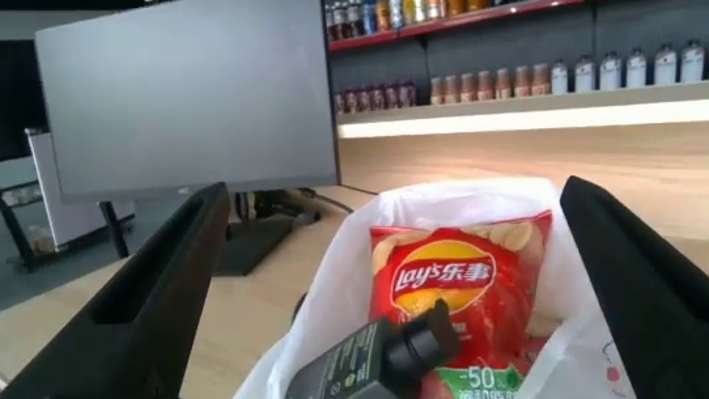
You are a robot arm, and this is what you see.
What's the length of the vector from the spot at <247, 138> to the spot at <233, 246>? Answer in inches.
7.0 in

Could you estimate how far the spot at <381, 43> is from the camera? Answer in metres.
1.864 m

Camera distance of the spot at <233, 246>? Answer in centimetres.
68.4 cm

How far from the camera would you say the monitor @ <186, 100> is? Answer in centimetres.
64.5 cm

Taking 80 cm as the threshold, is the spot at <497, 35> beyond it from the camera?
yes

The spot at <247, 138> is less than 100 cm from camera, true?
yes

